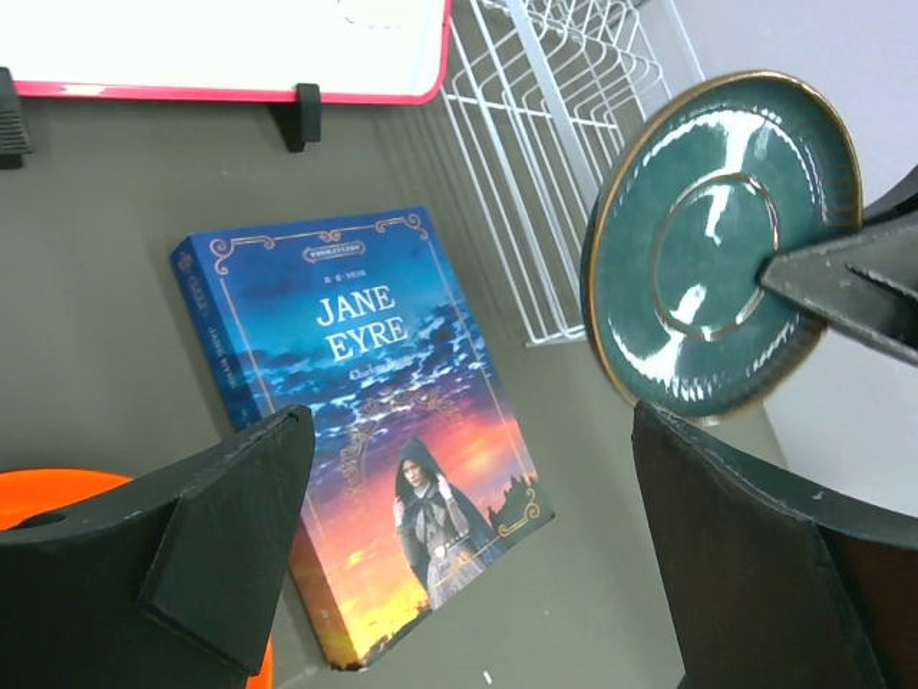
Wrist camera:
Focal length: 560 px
The plate seen at (740, 172), left or right of the fingertips, and how much in cm? A rough figure will do. Answer: 11 to the right
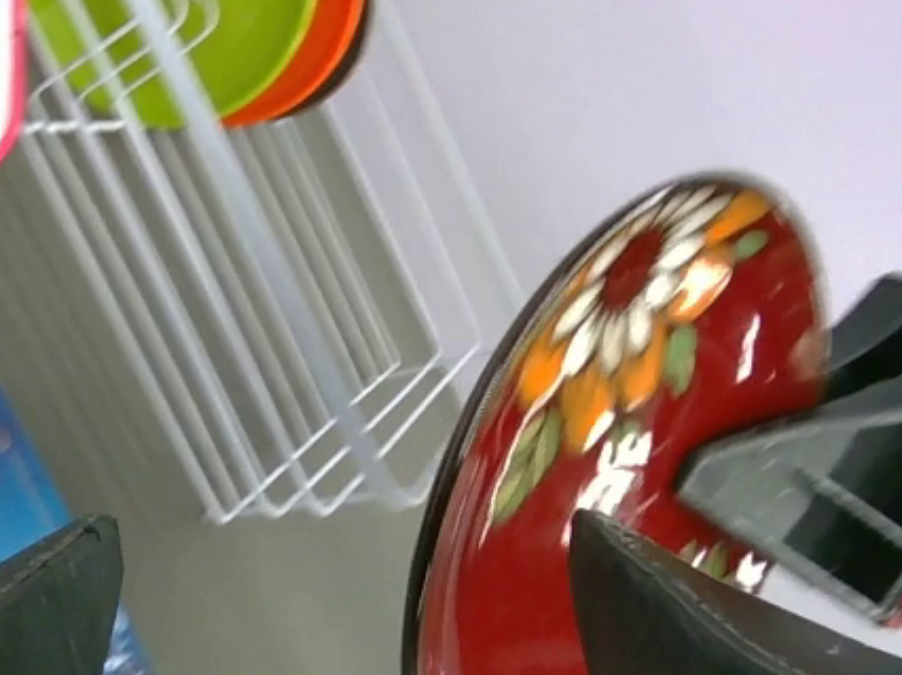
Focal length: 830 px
The dark red plate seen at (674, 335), left or right of the fingertips, and how much in cm? A rough figure will do. Answer: 7 to the right
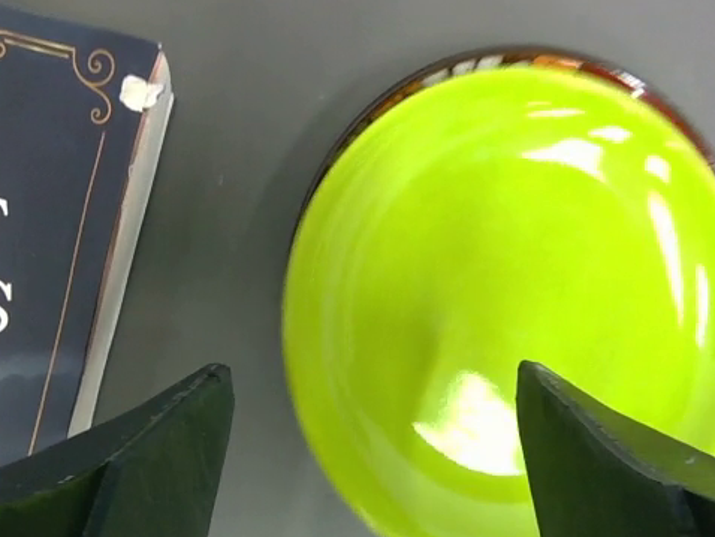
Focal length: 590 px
The dark book seen at (26, 118), left or right of the fingertips, and how much in cm? A rough figure will do. Answer: 8 to the left
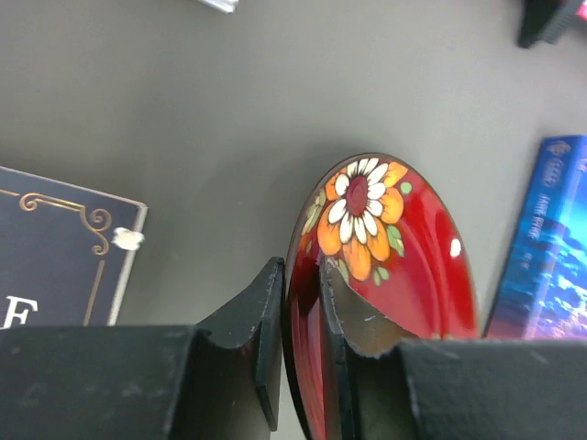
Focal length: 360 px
The dark red plate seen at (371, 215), left or right of the fingertips, and how much in cm? A rough figure will do. Answer: 4 to the right
